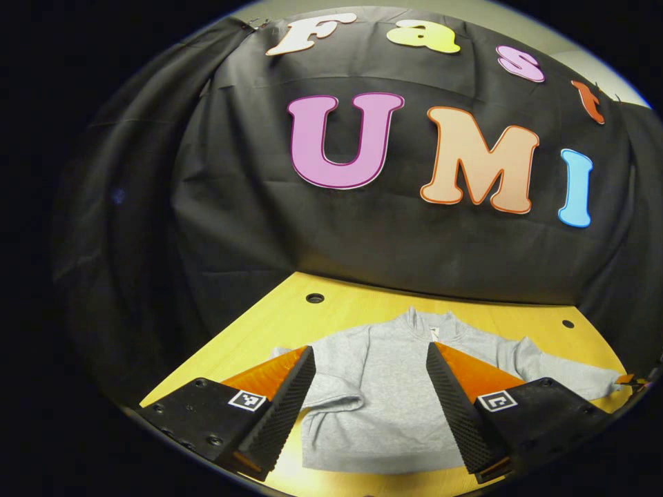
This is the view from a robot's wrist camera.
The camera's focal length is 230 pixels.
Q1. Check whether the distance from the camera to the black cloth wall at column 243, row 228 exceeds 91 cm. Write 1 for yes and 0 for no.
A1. 0

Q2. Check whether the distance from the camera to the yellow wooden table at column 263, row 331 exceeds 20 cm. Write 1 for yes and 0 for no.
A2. 1

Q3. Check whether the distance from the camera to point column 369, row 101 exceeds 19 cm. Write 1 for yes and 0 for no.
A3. 1

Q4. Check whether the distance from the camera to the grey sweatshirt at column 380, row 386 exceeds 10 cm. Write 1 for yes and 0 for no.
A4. 1

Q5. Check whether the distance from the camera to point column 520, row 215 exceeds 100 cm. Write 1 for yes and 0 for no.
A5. 0

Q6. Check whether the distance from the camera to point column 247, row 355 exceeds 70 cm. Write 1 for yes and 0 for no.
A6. 0

